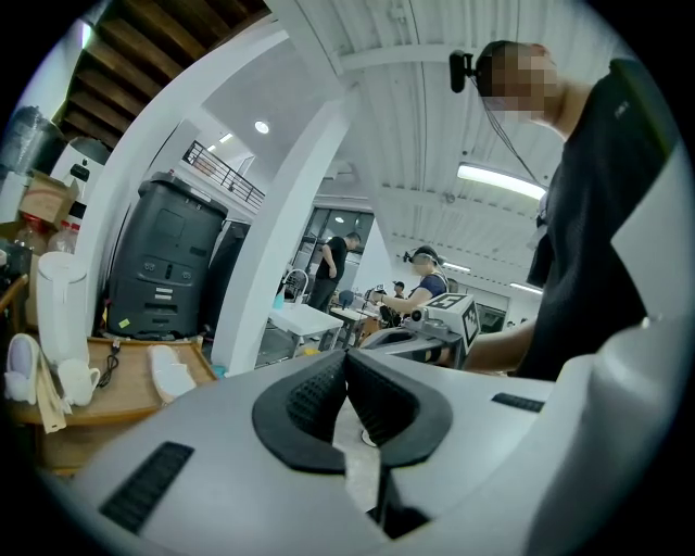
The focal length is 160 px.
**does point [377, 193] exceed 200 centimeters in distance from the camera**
yes

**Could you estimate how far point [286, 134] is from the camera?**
about 287.1 centimeters

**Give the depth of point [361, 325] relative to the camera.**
about 265.2 centimeters

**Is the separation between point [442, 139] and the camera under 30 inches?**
no

